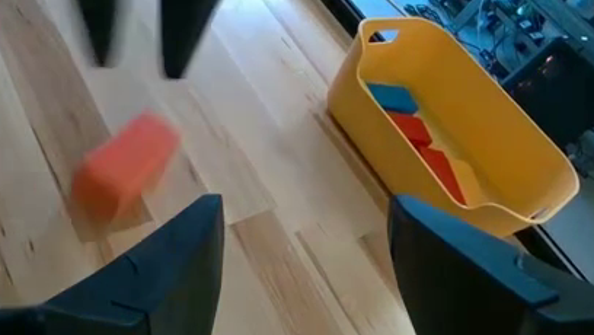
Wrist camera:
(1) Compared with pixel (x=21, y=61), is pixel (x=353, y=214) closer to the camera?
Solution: No.
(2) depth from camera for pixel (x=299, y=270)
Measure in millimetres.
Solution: 309 mm.
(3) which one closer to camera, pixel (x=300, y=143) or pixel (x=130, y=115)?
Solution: Pixel (x=130, y=115).
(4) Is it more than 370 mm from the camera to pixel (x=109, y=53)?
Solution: No.
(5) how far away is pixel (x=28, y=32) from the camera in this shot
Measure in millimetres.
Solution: 304 mm.
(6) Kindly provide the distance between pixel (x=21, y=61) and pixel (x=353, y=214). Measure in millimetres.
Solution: 254 mm.
